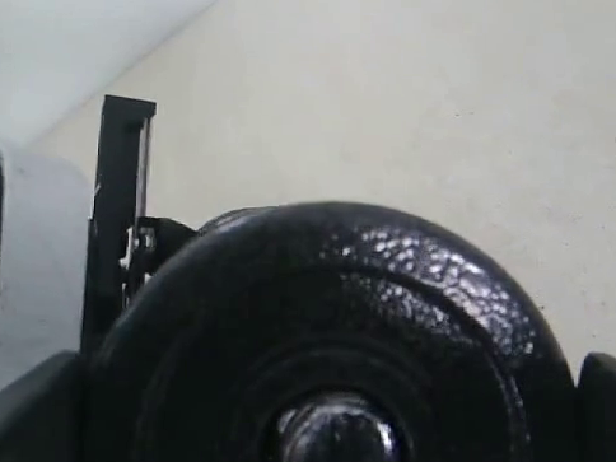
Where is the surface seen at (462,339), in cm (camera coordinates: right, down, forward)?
(2.6, 1.9, 10.6)

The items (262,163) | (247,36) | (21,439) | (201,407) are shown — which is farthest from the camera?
(247,36)

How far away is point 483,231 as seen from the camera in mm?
370

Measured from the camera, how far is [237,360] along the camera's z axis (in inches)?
4.28

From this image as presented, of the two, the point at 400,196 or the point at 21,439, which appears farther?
the point at 400,196

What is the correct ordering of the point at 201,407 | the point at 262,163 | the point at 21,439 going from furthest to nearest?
1. the point at 262,163
2. the point at 201,407
3. the point at 21,439

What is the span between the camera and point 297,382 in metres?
0.106

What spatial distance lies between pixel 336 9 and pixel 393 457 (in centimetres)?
60.3

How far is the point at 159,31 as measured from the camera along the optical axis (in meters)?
0.636

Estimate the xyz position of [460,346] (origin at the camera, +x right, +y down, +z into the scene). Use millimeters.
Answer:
(26, 20, 106)

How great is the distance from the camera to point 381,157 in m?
0.461

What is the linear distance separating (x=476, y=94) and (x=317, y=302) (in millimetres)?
375

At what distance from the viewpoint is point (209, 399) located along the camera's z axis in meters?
0.108

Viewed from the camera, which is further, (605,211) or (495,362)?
(605,211)

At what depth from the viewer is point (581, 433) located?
0.107m

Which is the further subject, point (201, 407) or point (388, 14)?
point (388, 14)

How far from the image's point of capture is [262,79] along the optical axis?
24.62 inches

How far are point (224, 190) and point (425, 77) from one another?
19.4 centimetres

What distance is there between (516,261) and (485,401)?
0.835 feet

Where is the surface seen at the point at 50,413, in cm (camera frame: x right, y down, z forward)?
(-3.9, 2.7, 9.7)

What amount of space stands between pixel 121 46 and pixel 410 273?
0.591 m

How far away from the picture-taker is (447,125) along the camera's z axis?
444mm
